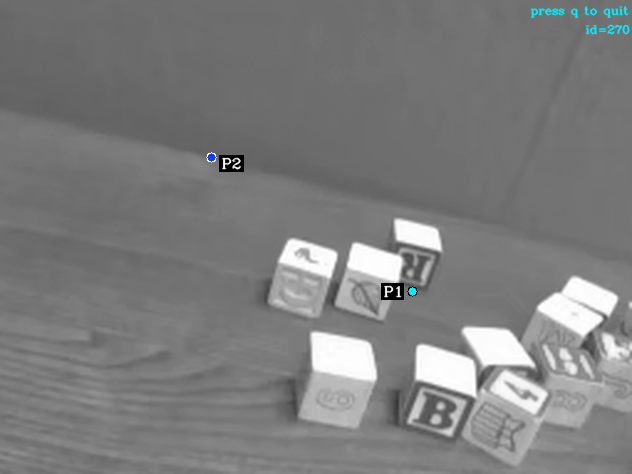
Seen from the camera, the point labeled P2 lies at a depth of 62 centimeters.
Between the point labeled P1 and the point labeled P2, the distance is 20 centimeters.
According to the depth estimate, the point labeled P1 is 52 centimeters from the camera.
